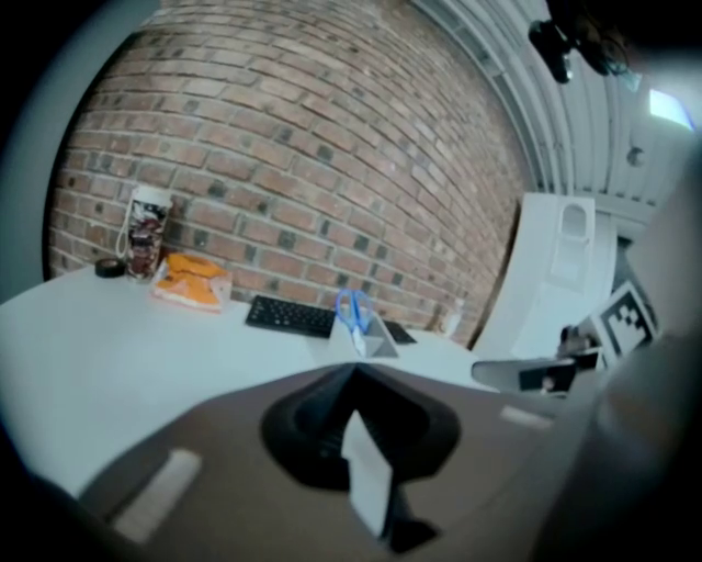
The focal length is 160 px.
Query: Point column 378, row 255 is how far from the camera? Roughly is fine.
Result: The estimated depth of point column 378, row 255 from the camera is 48 centimetres.
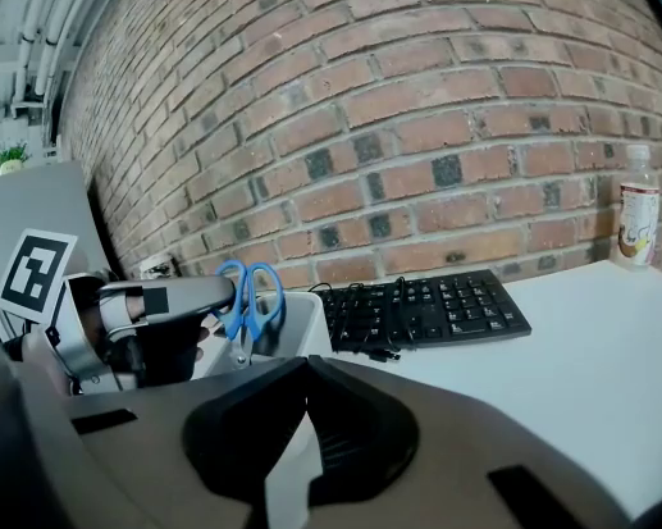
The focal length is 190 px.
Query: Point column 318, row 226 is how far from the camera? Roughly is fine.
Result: The estimated depth of point column 318, row 226 from the camera is 31 centimetres.
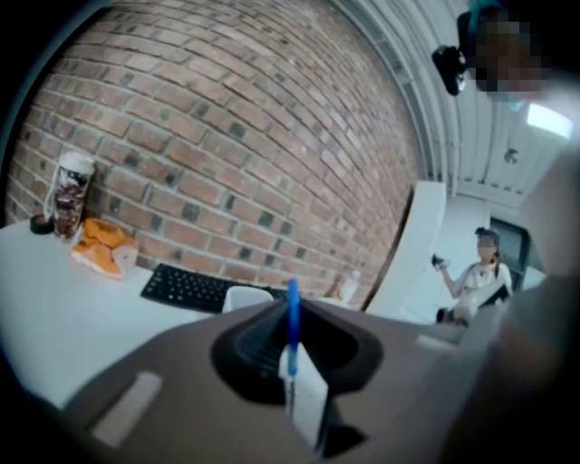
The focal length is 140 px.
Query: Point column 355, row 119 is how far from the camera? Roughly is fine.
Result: The estimated depth of point column 355, row 119 from the camera is 46 centimetres.
